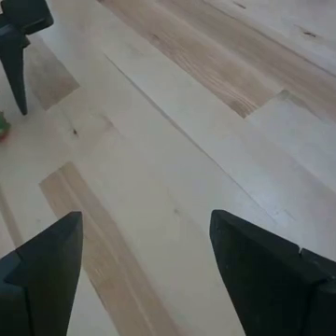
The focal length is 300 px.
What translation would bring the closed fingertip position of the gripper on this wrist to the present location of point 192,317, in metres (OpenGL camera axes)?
(0.023, -0.081, -0.098)

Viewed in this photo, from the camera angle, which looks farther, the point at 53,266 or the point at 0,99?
the point at 0,99

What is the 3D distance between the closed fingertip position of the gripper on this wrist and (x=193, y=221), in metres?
0.132

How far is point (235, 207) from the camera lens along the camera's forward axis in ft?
0.778

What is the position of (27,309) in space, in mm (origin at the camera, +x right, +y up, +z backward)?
(-27, -27, -55)

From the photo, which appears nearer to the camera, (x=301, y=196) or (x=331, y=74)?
(x=301, y=196)

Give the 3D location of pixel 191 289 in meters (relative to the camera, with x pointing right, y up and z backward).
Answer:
(0.015, -0.084, -0.215)

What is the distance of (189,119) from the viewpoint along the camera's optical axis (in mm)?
279

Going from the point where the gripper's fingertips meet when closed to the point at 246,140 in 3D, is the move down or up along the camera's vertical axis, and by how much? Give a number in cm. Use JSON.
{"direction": "up", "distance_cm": 4.1}

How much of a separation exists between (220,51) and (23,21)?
0.621ft

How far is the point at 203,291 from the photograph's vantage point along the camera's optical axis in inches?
8.41

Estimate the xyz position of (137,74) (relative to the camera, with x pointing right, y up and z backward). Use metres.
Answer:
(-0.032, 0.096, -0.313)

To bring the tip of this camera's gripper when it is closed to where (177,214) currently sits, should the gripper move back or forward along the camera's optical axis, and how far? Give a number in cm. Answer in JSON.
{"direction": "forward", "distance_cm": 13.1}

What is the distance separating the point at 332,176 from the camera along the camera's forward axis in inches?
9.38

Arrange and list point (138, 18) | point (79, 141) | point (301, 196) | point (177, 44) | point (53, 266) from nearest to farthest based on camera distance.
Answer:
point (53, 266) → point (301, 196) → point (79, 141) → point (177, 44) → point (138, 18)

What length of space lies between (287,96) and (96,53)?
0.669 ft

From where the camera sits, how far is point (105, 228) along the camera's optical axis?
24.3 cm

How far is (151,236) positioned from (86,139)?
0.116 meters

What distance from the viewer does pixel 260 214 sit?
0.232 meters

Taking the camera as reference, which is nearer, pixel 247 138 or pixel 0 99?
pixel 247 138

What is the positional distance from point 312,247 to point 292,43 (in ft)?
0.612

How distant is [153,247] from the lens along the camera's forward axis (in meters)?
0.232

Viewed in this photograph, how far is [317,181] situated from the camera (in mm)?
238

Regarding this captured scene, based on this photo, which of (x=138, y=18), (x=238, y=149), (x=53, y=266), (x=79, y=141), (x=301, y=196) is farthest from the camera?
(x=138, y=18)

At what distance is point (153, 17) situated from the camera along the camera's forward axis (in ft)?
1.148

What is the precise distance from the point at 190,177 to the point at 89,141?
0.336 feet

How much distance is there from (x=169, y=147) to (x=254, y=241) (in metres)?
0.191
